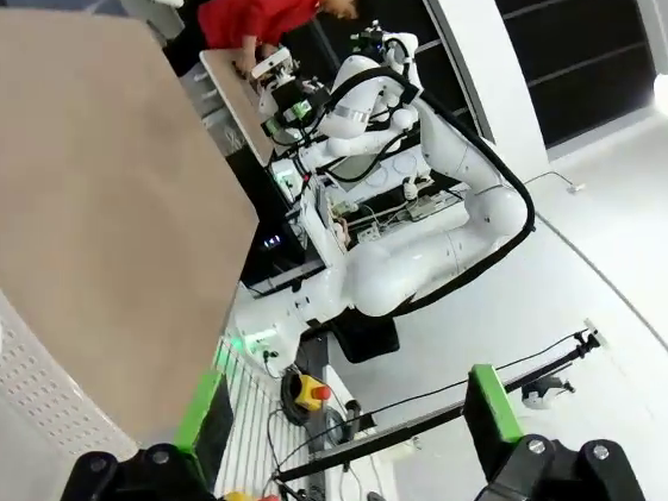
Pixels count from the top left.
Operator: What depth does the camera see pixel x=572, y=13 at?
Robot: Approximately 4.033 metres.
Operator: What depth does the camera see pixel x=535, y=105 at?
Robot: Approximately 4.606 metres.
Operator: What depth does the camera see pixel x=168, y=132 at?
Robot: Approximately 0.777 metres.
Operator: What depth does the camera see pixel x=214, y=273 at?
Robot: Approximately 0.723 metres.
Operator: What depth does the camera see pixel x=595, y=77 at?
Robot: Approximately 4.446 metres.
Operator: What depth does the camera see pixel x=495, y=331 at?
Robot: Approximately 3.218 metres.
